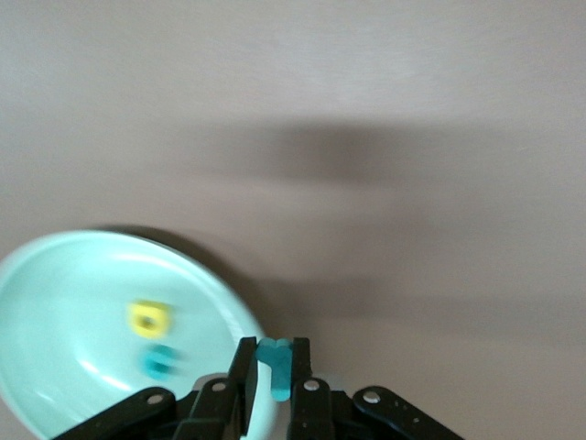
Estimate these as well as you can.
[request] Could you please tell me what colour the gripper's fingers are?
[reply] The gripper's fingers are black.
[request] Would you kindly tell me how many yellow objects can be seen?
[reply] There is one yellow object.
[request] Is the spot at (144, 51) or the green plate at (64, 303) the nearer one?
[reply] spot at (144, 51)
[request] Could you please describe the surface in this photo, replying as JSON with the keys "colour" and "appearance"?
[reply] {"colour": "light grey-beige", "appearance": "plain and smooth, with soft shadows"}
